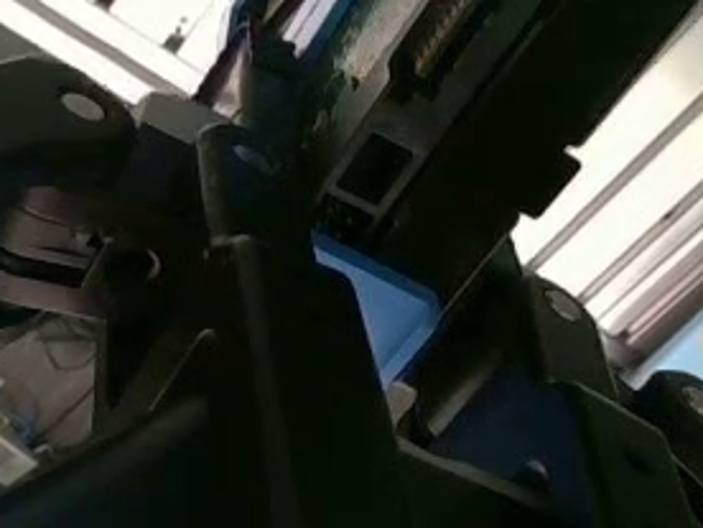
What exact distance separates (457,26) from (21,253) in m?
0.054

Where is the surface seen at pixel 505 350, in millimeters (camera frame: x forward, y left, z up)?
(124, -18, -10)

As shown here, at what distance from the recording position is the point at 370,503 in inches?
2.99

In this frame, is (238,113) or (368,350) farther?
(238,113)

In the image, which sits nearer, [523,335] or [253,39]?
[523,335]

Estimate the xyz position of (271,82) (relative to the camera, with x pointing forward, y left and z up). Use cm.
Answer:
(14.6, 1.2, 2.6)

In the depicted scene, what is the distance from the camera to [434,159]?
0.121 m

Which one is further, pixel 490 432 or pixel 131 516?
pixel 490 432

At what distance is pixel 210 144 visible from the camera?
113 millimetres

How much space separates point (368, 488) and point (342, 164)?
53 mm

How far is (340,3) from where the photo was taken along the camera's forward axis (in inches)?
5.65

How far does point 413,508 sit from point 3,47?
4.668 ft

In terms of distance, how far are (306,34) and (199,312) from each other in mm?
68

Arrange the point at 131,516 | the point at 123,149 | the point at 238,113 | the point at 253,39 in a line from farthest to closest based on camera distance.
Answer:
the point at 253,39, the point at 238,113, the point at 123,149, the point at 131,516

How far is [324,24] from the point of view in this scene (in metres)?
0.145

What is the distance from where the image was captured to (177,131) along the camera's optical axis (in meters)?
0.117

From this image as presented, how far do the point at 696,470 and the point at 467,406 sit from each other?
27 millimetres

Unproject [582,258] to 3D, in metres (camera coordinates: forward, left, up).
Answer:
(0.589, -0.131, 0.004)

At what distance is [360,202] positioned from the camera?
12.4 cm

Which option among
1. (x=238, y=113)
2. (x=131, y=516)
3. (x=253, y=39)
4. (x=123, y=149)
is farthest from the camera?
(x=253, y=39)

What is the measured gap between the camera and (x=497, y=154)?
121 millimetres

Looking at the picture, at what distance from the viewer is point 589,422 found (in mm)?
102

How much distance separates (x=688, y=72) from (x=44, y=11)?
329 mm
